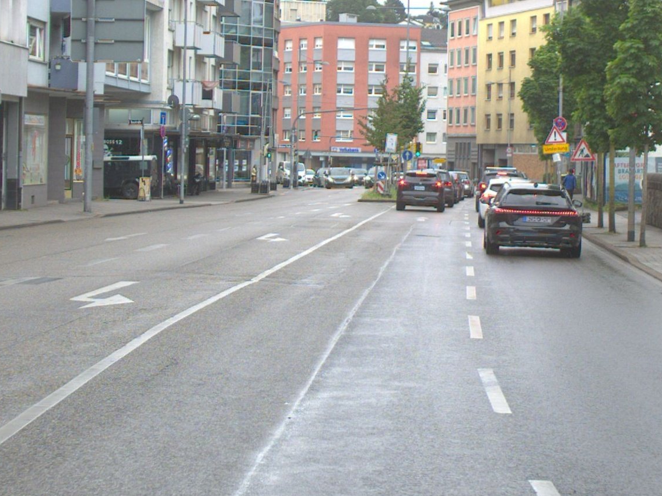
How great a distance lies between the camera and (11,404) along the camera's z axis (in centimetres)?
1287

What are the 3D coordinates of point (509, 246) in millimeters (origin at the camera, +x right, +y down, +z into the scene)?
(3481, -38, 39100)

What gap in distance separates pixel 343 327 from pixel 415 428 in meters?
7.53

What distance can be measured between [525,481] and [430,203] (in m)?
66.3

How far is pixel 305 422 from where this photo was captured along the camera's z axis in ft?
42.0

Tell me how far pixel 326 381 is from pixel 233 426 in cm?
287

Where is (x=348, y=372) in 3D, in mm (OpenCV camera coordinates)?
(143, 1015, 16485)

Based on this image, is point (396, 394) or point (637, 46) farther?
point (637, 46)

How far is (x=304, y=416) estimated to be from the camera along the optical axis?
1316cm

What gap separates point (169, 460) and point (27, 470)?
35.4 inches

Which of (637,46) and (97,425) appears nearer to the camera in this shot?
(97,425)

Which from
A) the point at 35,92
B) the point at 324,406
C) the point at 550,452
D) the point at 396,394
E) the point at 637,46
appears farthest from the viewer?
the point at 35,92

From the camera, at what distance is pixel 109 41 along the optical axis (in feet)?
218

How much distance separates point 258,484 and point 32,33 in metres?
54.1

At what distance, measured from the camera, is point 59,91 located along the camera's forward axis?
67.0 m

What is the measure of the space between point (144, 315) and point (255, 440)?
28.1 ft

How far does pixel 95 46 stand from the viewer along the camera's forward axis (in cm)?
6682

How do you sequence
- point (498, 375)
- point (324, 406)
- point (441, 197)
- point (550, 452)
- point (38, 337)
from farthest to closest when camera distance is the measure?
point (441, 197) → point (38, 337) → point (498, 375) → point (324, 406) → point (550, 452)

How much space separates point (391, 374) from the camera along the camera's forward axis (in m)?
16.0

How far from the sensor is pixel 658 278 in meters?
32.5

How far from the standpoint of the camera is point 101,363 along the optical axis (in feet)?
51.7

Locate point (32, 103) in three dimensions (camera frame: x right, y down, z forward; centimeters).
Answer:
(-959, -463, 6401)

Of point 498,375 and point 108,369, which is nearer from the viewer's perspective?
point 108,369
